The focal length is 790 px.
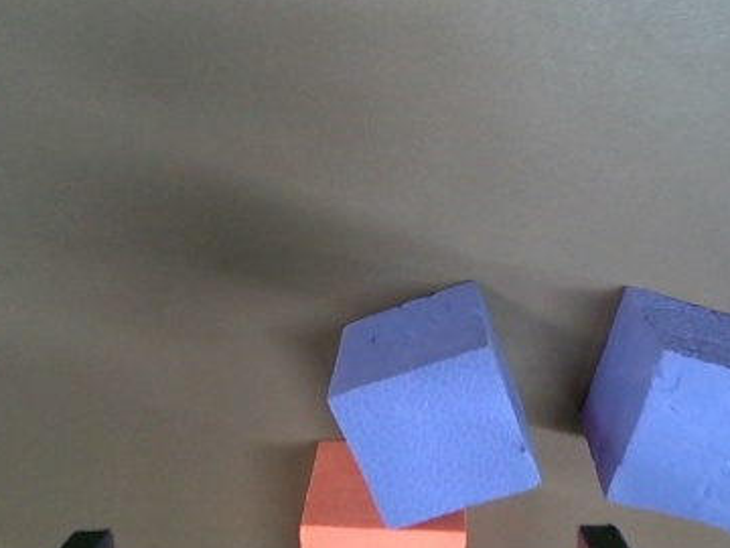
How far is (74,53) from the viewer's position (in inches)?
11.79

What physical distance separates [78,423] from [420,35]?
0.224 metres

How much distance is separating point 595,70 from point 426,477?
0.160 meters

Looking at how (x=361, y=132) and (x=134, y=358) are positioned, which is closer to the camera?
(x=361, y=132)

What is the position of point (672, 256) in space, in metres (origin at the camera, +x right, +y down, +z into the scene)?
(0.122, -0.007, 0.306)

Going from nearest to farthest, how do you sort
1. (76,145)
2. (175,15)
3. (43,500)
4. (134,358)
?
(175,15), (76,145), (134,358), (43,500)

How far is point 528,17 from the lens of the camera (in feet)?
0.919

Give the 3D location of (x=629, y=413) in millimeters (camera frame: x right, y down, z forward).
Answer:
(93, 49, 274)

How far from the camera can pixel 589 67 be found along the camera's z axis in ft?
0.933

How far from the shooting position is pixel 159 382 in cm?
34.5

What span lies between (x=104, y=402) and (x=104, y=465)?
3.2 cm

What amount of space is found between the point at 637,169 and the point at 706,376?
84 mm

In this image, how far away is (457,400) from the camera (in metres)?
0.265

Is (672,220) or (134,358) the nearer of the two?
(672,220)

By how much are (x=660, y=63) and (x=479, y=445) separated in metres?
0.153

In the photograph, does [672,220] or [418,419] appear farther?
[672,220]

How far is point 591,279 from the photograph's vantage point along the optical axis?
1.024ft

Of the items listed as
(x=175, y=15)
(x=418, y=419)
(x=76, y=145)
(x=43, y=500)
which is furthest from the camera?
(x=43, y=500)

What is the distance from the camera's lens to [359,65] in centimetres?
29.2

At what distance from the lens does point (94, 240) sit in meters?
0.325

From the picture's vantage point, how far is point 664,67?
0.281m

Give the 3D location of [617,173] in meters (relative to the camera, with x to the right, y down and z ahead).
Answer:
(0.097, -0.039, 0.297)

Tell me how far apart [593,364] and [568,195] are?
0.074m
